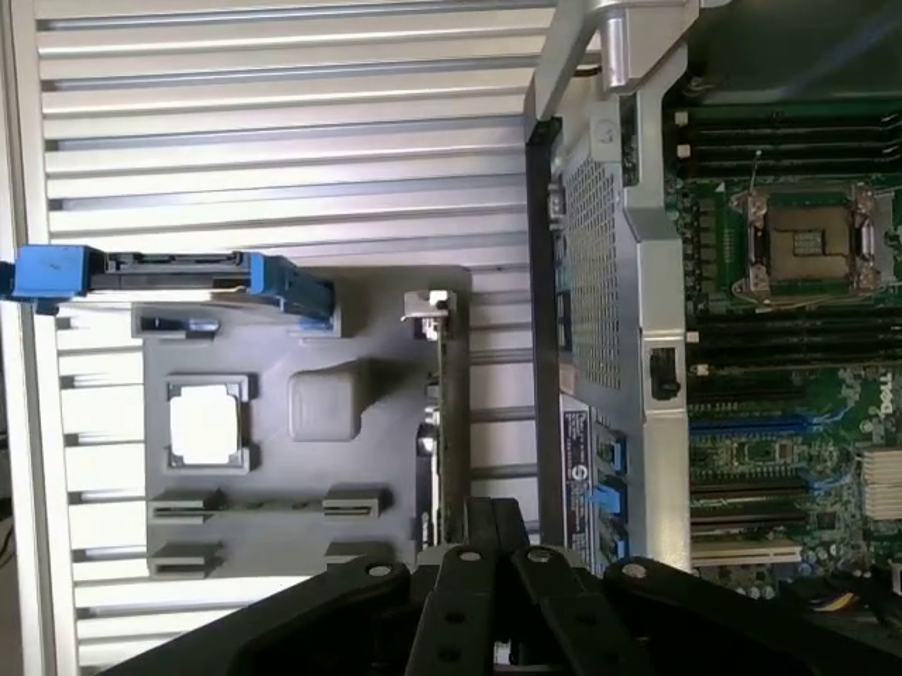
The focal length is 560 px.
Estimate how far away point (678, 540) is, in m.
0.21
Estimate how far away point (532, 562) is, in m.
0.11
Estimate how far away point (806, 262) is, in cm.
35.4
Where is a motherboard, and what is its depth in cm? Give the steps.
Pixel: (784, 193)
Edges: (784, 106), (784, 590)
Size in pixels = 590 - 106 = 484 px
Physical size: about 31.3 cm
Depth = focal length * physical size / size in pixels = 560 * 31.3 / 484 = 36.2 cm
